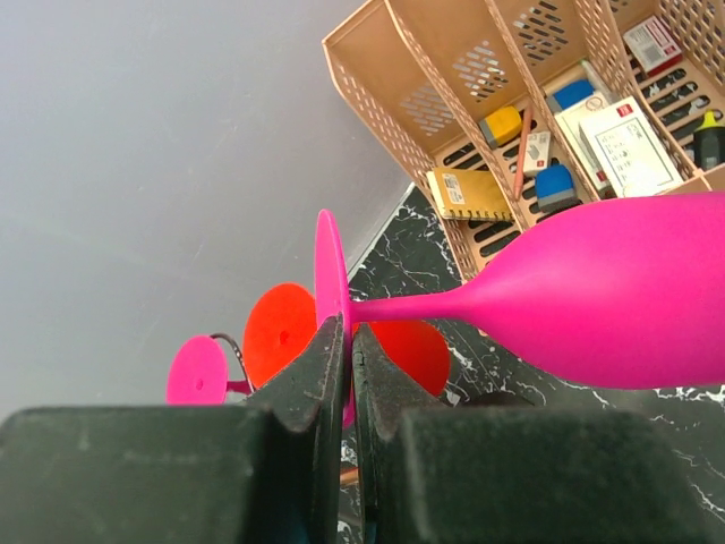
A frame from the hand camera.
Is the spot at (282,224) out past 40cm from the camera? True or false?
Answer: true
the spot at (153,198) further than 20cm from cam
True or false?
Answer: true
Tell me the distance between the camera and the spot at (412,202).
Answer: about 69.8cm
Camera distance of the spot at (679,76)?
Answer: about 51.7cm
Work out how far the spot at (292,337) is from the spot at (112,27).
Answer: about 35.9cm
